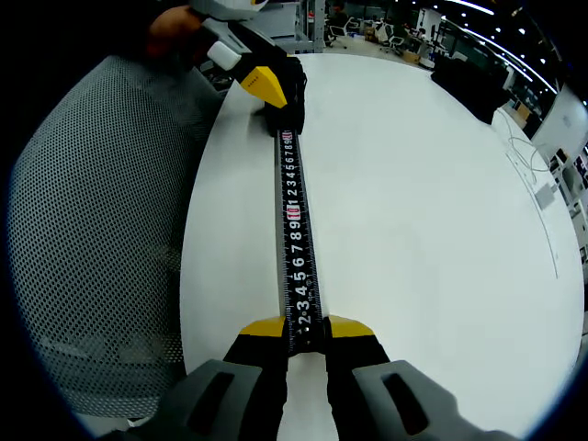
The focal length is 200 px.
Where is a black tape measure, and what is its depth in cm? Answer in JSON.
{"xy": [299, 268], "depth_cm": 13.4}
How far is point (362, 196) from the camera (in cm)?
17.3
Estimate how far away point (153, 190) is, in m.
0.160
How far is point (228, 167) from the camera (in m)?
0.193
